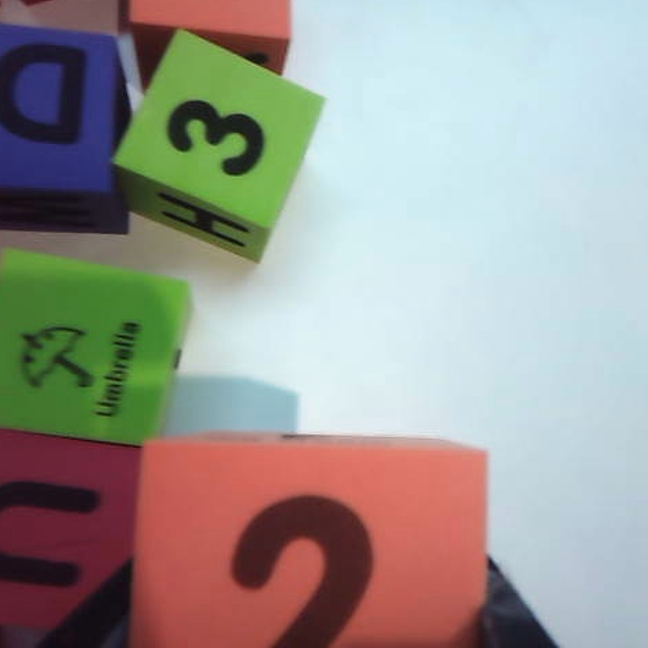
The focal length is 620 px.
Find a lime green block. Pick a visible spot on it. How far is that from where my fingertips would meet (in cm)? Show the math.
Where the fingertips would meet: pixel (313, 570), depth ~ 9.5 cm
Lime green block: pixel (81, 340), depth ~ 17.8 cm
Ahead = object depth - fingertip depth = 17.8 - 9.5 = 8.3 cm
Right of the fingertips ~ -7.4 cm
Down from the fingertips ~ -3.2 cm
Total distance = sqrt(ahead**2 + right**2 + down**2) = sqrt(8.3**2 + (-7.4)**2 + (-3.2)**2) = 11.6 cm
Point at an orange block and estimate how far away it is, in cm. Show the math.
Position in the image: (278, 541)
Edge pixels: (136, 540), (484, 540)
Span in the image = 484 - 136 = 348 px
Physical span ~ 4.8 cm
Distance from the camera = focal length * physical span / span in the image = 620 * 4.8 / 348 = 8.6 cm
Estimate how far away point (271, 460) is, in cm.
8.8
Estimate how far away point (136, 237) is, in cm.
23.2
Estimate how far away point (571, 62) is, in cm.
29.2
